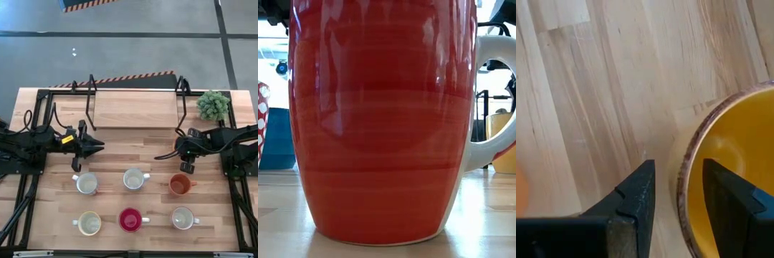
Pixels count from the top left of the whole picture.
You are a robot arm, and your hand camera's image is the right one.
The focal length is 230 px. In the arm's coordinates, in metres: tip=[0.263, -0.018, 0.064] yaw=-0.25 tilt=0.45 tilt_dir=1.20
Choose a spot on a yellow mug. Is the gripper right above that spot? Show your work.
Yellow mug: pixel (769, 157)
Where the gripper would land: (667, 161)
Error right in the picture ~ 0.059 m
Error up in the picture ~ 0.004 m
Picture right, in the arm's axes = (cos(yaw), sin(yaw)) = (cos(-0.25), sin(-0.25)) = (0.969, -0.247)
Picture up, in the arm's axes = (-sin(yaw), cos(yaw)) = (0.247, 0.969)
Move = error right * picture right + error up * picture up = 0.059 * (0.969, -0.247) + 0.004 * (0.247, 0.969) = (0.058, -0.011) m
Target = tip + move = (0.263, -0.018) + (0.058, -0.011) = (0.321, -0.029) m
Length of the move = sqrt(0.058**2 + (-0.011)**2) = 0.059 m
Lined up (within 0.02 m)? 0.059 >= 0.02, so no
